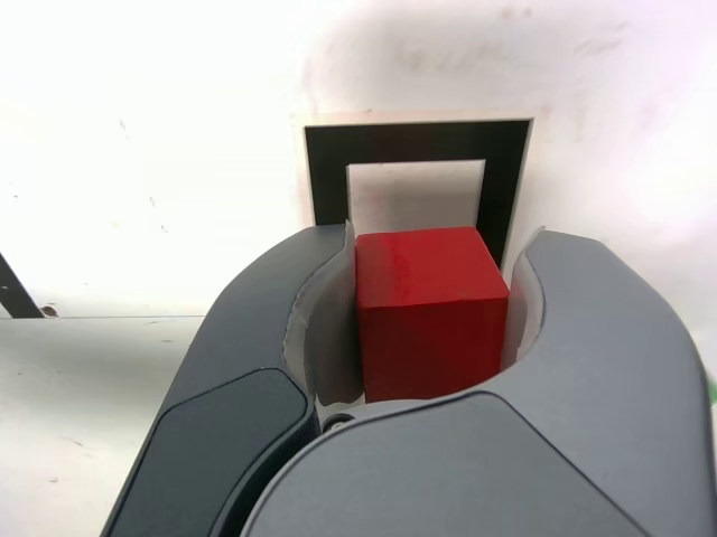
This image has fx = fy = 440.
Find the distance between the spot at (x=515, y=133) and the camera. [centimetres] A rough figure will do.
About 19 cm

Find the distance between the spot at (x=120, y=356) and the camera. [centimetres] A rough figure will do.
About 28 cm

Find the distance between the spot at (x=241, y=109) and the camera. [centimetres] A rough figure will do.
About 18 cm

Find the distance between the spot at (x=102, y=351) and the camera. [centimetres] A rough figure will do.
About 28 cm

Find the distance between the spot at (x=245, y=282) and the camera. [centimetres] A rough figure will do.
About 10 cm

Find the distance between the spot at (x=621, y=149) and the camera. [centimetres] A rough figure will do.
About 19 cm

